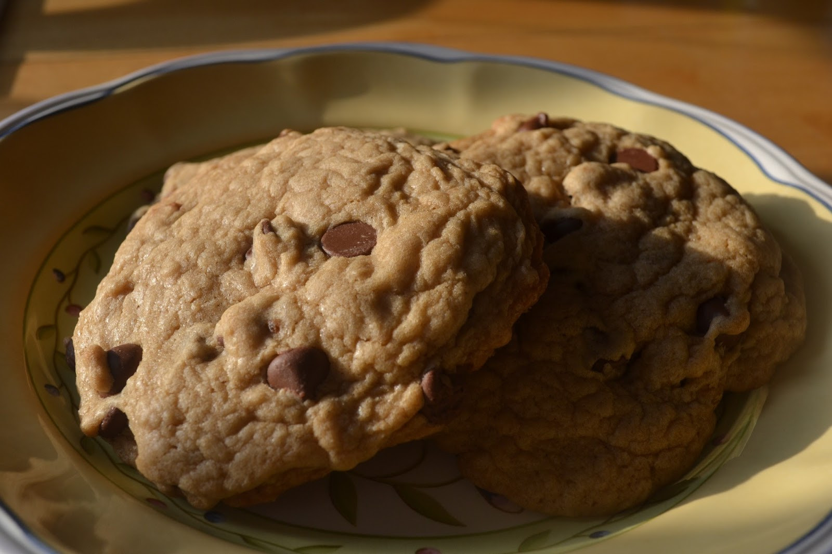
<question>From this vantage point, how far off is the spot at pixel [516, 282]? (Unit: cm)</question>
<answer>About 20.0 centimetres</answer>
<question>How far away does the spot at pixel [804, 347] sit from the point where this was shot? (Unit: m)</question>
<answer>About 0.232 metres</answer>
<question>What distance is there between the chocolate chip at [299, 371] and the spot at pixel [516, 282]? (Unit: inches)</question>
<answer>About 1.6 inches</answer>
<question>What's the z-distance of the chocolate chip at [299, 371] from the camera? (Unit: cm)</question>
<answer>About 19.0 centimetres</answer>
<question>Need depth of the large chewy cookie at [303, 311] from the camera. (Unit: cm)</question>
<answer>About 19.7 centimetres</answer>
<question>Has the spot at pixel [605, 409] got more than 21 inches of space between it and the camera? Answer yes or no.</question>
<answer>No</answer>
